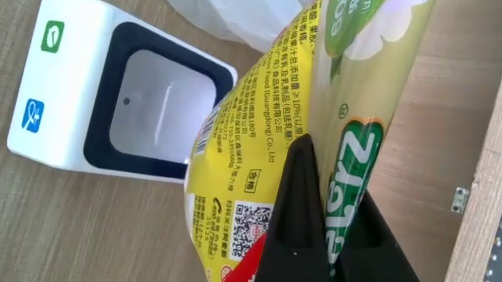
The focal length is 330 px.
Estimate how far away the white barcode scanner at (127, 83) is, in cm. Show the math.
Actual size ~ 8.9 cm
Endpoints: (103, 174), (144, 22)
Apparent size = sqrt((144 - 103)**2 + (174 - 22)**2) = 157 px
Depth = focal length * actual size / apparent size = 330 * 8.9 / 157 = 18.7 cm
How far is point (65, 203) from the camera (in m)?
0.231
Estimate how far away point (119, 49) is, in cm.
17.8
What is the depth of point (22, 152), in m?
0.186
